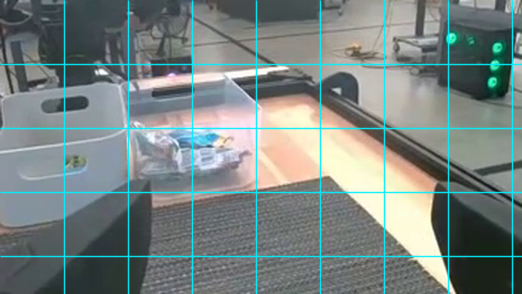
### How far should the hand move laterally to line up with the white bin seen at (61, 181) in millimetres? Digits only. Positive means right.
-189

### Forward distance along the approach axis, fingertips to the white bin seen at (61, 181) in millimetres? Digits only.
300

